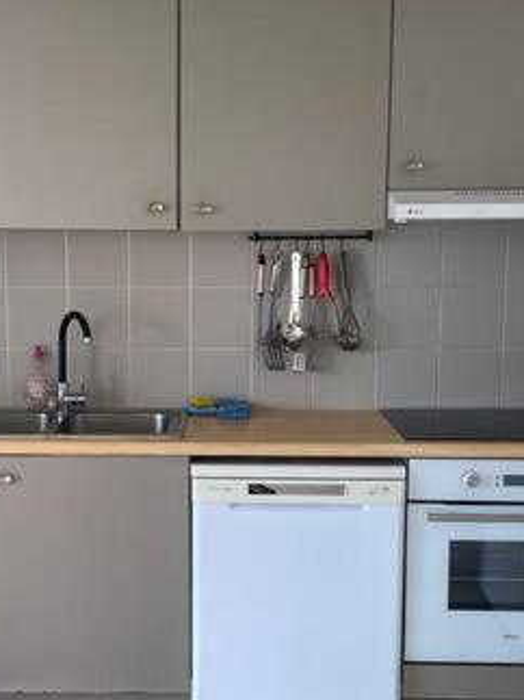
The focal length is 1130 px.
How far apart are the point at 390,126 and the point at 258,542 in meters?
1.22

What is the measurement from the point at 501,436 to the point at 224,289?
0.98 metres

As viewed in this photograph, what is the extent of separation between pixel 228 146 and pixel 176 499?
1.00 meters

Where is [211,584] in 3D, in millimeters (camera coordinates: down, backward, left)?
(642, -3070, 140)

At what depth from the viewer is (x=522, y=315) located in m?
3.60

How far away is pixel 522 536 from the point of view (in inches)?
123

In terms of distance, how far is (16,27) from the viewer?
3.18 meters

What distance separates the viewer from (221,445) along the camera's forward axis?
10.0 feet

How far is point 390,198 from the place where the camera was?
323 cm

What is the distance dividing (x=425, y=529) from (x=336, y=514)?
25 cm

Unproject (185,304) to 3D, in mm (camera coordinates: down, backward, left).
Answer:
(-142, -3569, 244)

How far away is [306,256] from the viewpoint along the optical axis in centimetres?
354

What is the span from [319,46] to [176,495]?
1309 mm

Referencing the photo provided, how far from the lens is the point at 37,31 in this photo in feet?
10.4

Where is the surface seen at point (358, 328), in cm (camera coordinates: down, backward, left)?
(-7, -359, -30)

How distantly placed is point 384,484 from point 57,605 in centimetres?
97

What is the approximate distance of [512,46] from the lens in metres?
3.23

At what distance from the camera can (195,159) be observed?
127 inches
